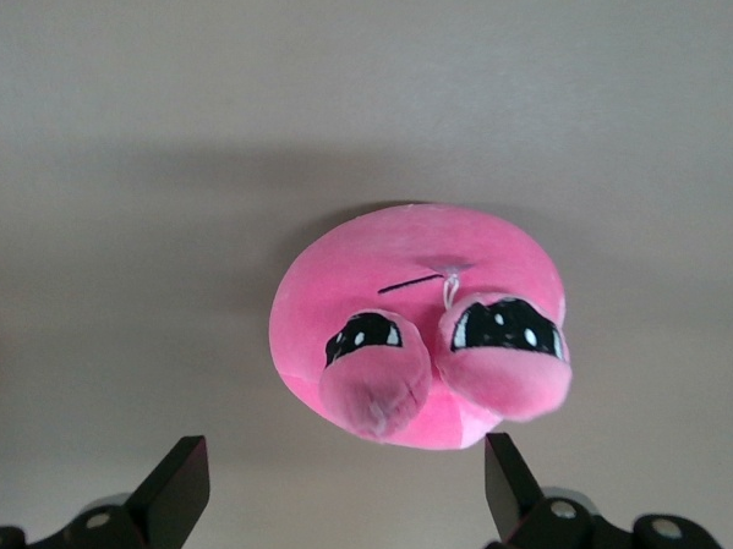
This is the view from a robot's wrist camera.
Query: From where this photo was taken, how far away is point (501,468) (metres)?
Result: approx. 0.127 m
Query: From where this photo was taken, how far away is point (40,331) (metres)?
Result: approx. 0.393 m
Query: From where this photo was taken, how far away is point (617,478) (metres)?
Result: approx. 0.412 m
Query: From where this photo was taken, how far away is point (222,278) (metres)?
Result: approx. 0.372 m
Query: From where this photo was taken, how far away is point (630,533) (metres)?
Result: approx. 0.101 m
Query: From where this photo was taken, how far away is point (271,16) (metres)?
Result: approx. 0.314 m
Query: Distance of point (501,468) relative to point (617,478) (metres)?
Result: approx. 0.365 m
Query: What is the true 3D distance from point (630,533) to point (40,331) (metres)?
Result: approx. 0.437 m
